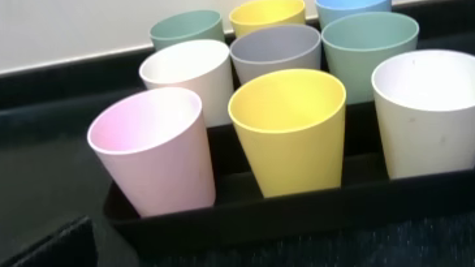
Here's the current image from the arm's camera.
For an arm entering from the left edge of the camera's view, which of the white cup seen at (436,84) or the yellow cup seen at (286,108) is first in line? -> the yellow cup
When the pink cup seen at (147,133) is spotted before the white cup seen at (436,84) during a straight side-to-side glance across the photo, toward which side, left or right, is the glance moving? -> right
